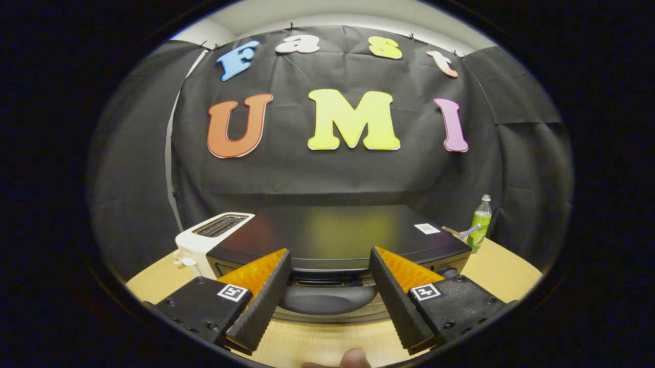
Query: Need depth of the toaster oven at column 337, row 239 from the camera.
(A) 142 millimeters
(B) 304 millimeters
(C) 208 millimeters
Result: (C) 208 millimeters
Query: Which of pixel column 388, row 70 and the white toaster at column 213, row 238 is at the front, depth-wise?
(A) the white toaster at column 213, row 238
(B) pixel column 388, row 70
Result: (A) the white toaster at column 213, row 238
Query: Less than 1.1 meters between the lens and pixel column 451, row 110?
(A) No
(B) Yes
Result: (B) Yes
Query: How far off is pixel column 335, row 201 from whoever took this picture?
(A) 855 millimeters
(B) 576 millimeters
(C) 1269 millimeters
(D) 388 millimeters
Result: (B) 576 millimeters
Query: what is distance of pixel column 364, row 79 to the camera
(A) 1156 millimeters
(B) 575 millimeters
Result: (B) 575 millimeters
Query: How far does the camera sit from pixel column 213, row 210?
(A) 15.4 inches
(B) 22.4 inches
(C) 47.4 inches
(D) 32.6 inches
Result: (B) 22.4 inches
